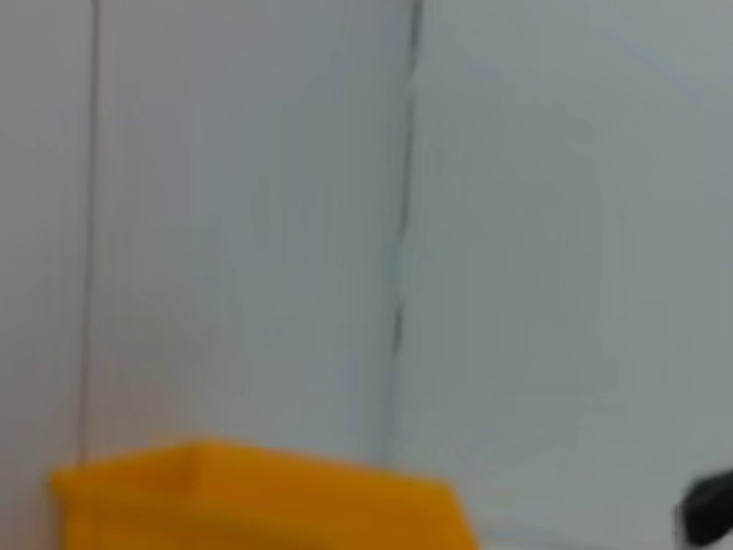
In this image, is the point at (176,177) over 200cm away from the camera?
no
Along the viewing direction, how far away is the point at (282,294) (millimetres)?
784mm
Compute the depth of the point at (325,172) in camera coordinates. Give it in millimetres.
830mm
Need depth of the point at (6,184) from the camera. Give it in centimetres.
54.1cm
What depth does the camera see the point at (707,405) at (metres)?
0.841m
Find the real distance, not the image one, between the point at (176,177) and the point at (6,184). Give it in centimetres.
13.9cm
